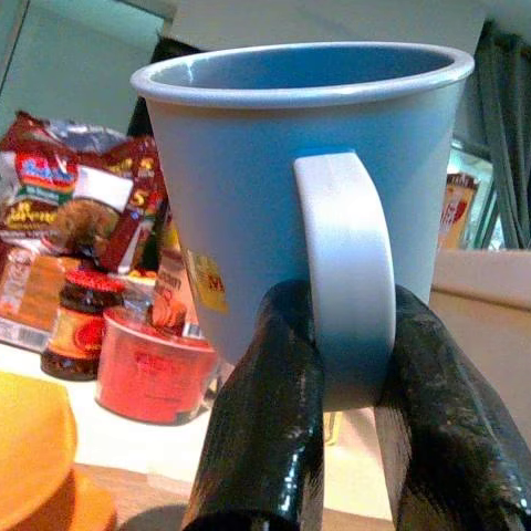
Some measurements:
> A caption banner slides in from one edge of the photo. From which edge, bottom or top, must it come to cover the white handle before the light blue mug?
bottom
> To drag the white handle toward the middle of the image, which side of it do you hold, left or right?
left
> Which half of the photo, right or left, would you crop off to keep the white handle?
left
